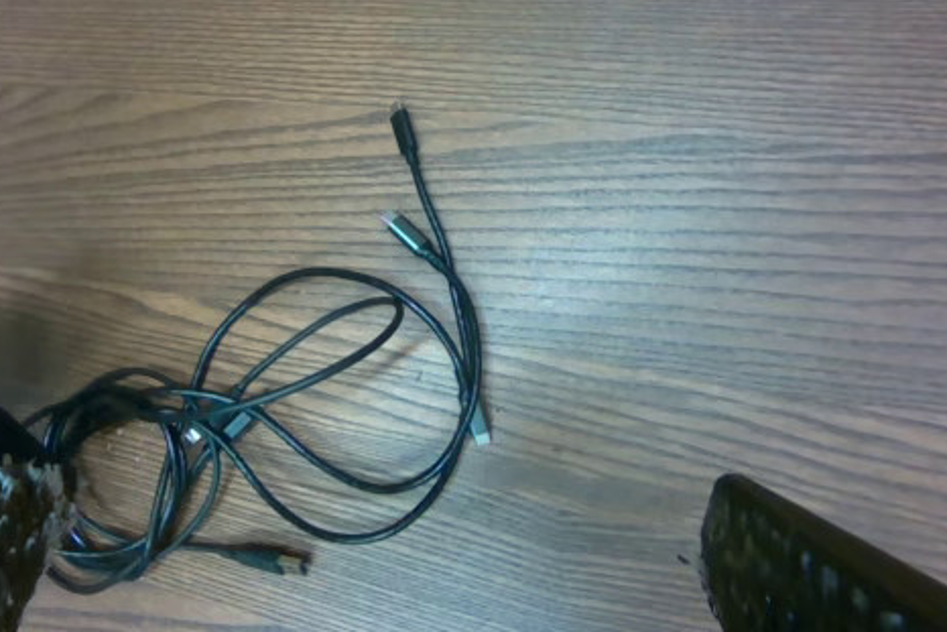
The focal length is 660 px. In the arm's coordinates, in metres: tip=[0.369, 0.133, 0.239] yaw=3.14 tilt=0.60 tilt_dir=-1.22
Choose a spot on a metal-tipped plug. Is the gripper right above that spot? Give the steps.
Metal-tipped plug: pixel (399, 224)
Going straight down, the gripper lands at: (501, 392)
Offset right in the picture ≈ -0.052 m
Offset up in the picture ≈ 0.088 m
Picture right, in the arm's axes = (cos(yaw), sin(yaw)) = (cos(3.14), sin(3.14)) = (-1.000, 0.002)
Picture up, in the arm's axes = (-sin(yaw), cos(yaw)) = (-0.002, -1.000)
Move = offset right · picture right + offset up · picture up = -0.052 · (-1.000, 0.002) + 0.088 · (-0.002, -1.000) = (0.052, -0.088) m
Target = tip + move = (0.369, 0.133) + (0.052, -0.088) = (0.421, 0.045) m
Length of the move = √(0.052² + (-0.088)²) = 0.102 m
Lined up (within 0.02 m)? 0.102 ≥ 0.02, so no
